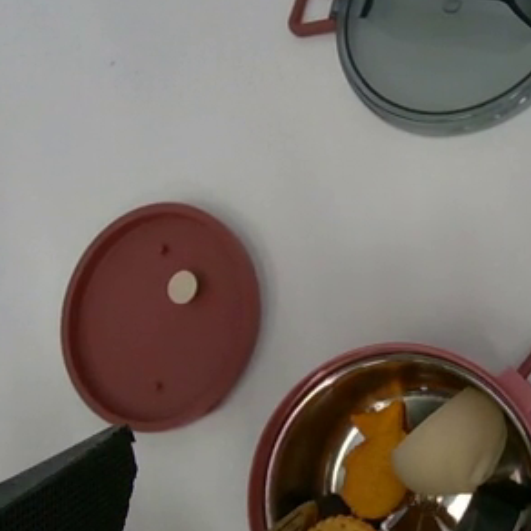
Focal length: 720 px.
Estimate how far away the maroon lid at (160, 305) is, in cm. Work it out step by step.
True span ~ 14.3 cm
Edge pixels: (160, 204), (160, 430)
Span in pixels = 430 - 204 = 226 px
Distance from the camera = focal length * true span / span in pixels = 720 * 14.3 / 226 = 45.6 cm
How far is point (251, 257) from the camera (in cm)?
44.0
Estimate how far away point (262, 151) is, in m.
0.450
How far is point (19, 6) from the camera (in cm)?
54.6
